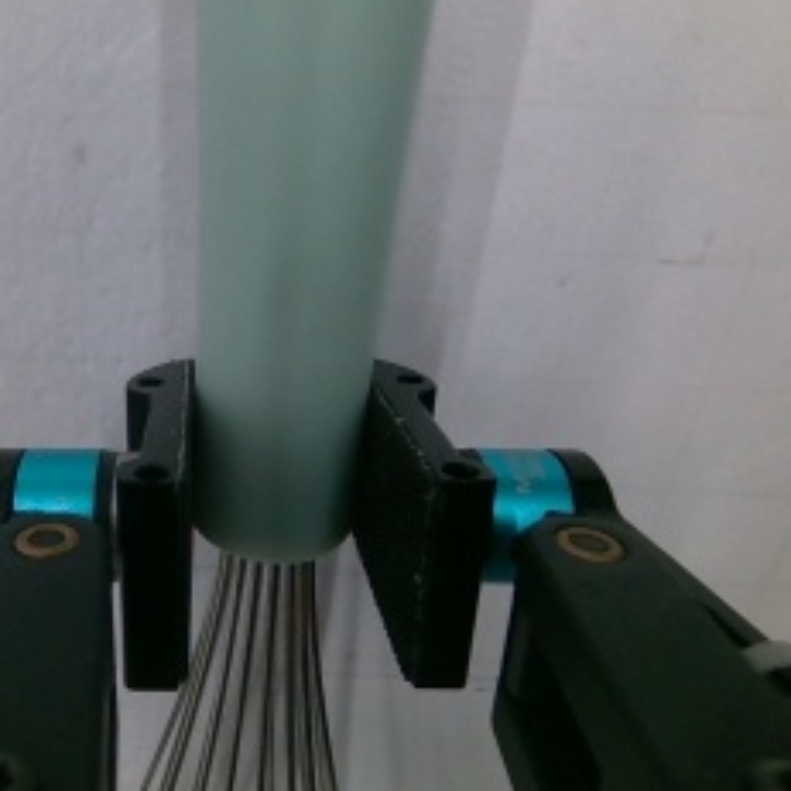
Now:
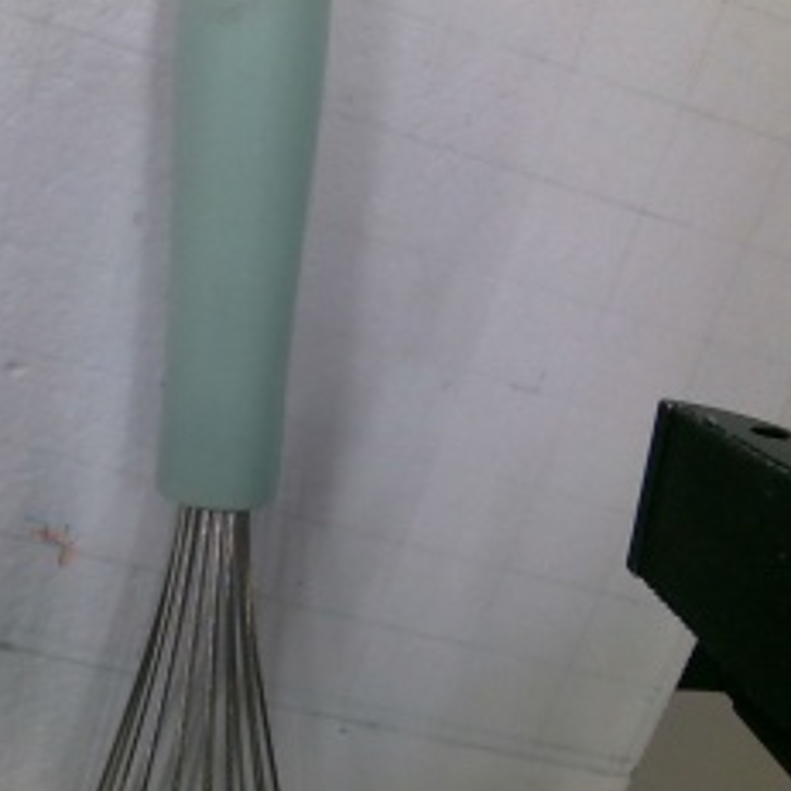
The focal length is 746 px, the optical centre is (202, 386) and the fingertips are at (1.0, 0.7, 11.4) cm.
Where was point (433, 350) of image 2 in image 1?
[541, 242]
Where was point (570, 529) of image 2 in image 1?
[759, 430]
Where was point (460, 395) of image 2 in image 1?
[585, 288]
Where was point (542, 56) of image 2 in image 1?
out of view
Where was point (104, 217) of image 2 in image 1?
[36, 163]
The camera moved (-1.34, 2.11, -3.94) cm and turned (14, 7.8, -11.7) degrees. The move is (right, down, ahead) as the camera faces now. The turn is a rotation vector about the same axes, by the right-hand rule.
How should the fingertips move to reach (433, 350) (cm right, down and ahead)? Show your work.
Same point in image 1: (541, 242)
Lens distortion: small
Corrected for the turn = (541, 242) rotated by (-14, -7.8, 11.7) degrees = (426, 485)
Disparity in y = 485 - 350 = 135 px
Pixels from centre = 485 - 386 = 99 px
Depth = (focal length * move down - pixels from centre * move ahead) / disparity = (746 * 2.11 - 99 * (-3.94)) / 135 = (1574.06 - (-390.06)) / 135 = 1964.12 / 135 = 14.5 cm
Right of the camera = (x - centre x) * depth / focal length = (433 - 202) * 14.5 / 746 = 4.5 cm
Down from the camera = (y - centre y) * depth / focal length = (350 - 386) * 14.5 / 746 = -0.7 cm
Offset = (right, down, depth) - fingertips = (4.5, -0.7, 14.5) - (1.0, 0.7, 11.4) = (3.5, -1.4, 3.1) cm
Between the fingers? no
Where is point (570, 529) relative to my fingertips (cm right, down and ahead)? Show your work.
Same point in image 1: (759, 430)
Lens distortion: small
Corrected for the turn = (759, 430) rotated by (-14, -7.8, 11.7) degrees = (605, 708)
Disparity in y = 708 - 529 = 179 px
Pixels from centre = 708 - 386 = 322 px
Depth = (focal length * move down - pixels from centre * move ahead) / disparity = (746 * 2.11 - 322 * (-3.94)) / 179 = (1574.06 - (-1268.68)) / 179 = 2842.74 / 179 = 15.9 cm
Right of the camera = (x - centre x) * depth / focal length = (570 - 202) * 15.9 / 746 = 7.8 cm
Down from the camera = (y - centre y) * depth / focal length = (529 - 386) * 15.9 / 746 = 3.0 cm
Offset = (right, down, depth) - fingertips = (7.8, 3.0, 15.9) - (1.0, 0.7, 11.4) = (6.8, 2.3, 4.5) cm
Between the fingers? no
